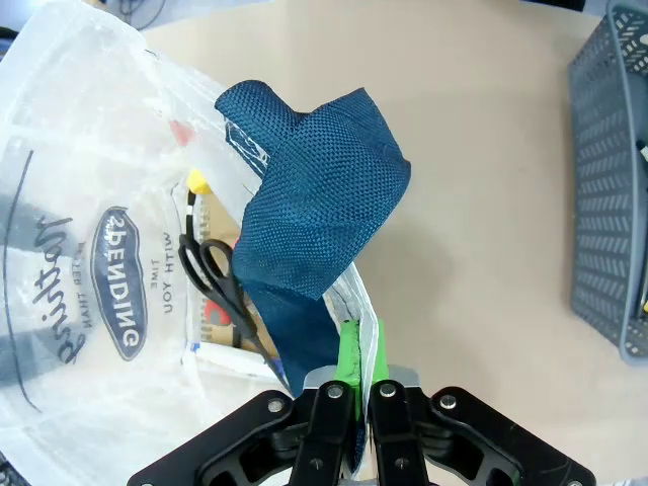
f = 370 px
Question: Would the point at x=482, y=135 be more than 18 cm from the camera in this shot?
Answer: yes

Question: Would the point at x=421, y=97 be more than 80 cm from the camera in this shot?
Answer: no

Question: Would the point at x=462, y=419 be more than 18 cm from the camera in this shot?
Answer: no

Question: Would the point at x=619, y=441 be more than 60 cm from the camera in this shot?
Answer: no

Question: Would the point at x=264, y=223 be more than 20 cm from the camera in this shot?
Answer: no

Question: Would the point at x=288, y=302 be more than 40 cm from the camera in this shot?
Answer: no

